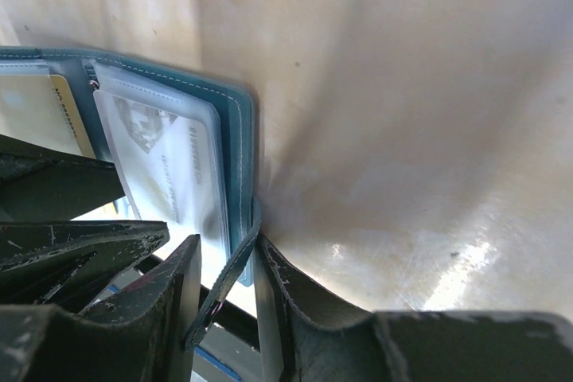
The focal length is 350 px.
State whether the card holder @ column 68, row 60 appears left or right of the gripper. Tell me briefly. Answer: Looks like left.
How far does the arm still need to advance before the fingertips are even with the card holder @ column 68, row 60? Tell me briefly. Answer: 0.049 metres along the approach axis.
